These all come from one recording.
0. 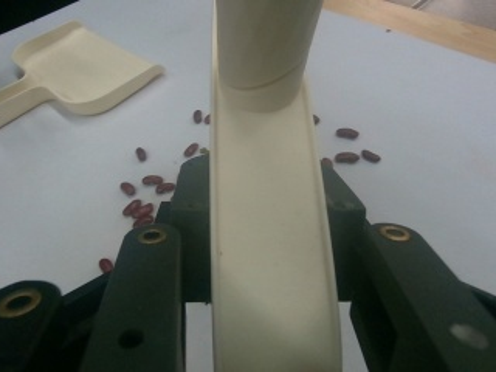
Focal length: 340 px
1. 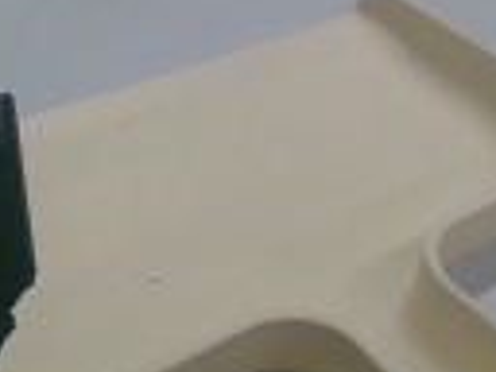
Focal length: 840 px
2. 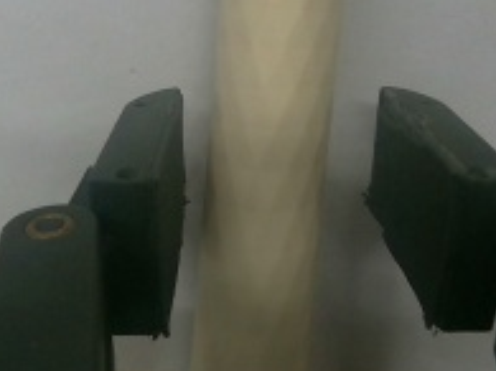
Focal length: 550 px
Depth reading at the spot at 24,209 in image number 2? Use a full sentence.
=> The distance between the lens and the spot at 24,209 in image number 2 is 11.3 cm.
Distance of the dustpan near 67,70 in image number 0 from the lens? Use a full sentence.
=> The depth at the dustpan near 67,70 in image number 0 is 37.3 cm.
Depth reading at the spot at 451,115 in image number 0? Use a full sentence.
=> From the lens, the spot at 451,115 in image number 0 is about 29.8 cm away.
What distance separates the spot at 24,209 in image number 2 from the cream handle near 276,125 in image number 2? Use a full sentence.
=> The cream handle near 276,125 in image number 2 lies at a distance from the spot at 24,209 in image number 2 of about 5.9 cm.
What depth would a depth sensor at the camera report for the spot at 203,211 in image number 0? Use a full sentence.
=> The spot at 203,211 in image number 0 has a depth from the camera of 8.0 cm.
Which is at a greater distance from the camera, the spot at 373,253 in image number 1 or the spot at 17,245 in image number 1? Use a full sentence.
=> As for the spot at 373,253 in image number 1 and the spot at 17,245 in image number 1, the farther away is the spot at 373,253 in image number 1.
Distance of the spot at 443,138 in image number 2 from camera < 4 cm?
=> no
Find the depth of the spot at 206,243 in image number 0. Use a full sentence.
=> The spot at 206,243 in image number 0 lies at roughly 7.9 cm from the camera.
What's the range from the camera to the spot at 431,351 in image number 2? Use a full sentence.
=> Along the camera's viewing axis, the spot at 431,351 in image number 2 is 11.3 cm out.
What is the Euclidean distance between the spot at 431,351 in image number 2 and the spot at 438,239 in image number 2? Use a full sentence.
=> Going straight from the spot at 431,351 in image number 2 to the spot at 438,239 in image number 2 covers 4.8 cm.
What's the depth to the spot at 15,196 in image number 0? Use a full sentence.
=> The camera's distance to the spot at 15,196 in image number 0 comes out to 26.6 cm.
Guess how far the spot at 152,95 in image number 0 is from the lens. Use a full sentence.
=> The range from the camera to the spot at 152,95 in image number 0 is 33.7 cm.
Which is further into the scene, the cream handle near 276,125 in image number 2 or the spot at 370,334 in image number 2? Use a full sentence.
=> Comparing the cream handle near 276,125 in image number 2 with the spot at 370,334 in image number 2, the object at greater depth is the spot at 370,334 in image number 2.
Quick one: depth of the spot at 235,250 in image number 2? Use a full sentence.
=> The z-distance from the camera to the spot at 235,250 in image number 2 is 9.2 cm.
